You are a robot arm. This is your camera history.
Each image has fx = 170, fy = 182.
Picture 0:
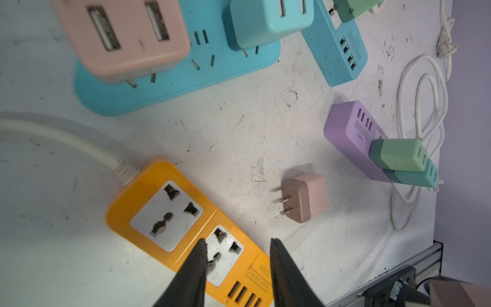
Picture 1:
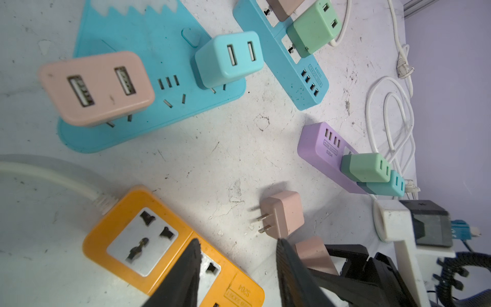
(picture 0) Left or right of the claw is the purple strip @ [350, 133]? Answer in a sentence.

Measured against the claw, the purple strip @ [350, 133] lies right.

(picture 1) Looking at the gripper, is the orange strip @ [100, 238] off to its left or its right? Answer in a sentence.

The lateral correction needed for the orange strip @ [100, 238] is to the left.

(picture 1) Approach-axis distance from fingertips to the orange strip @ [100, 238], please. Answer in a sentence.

Looking down the gripper's axis, the fingertips are behind the orange strip @ [100, 238] by 1.6 centimetres.

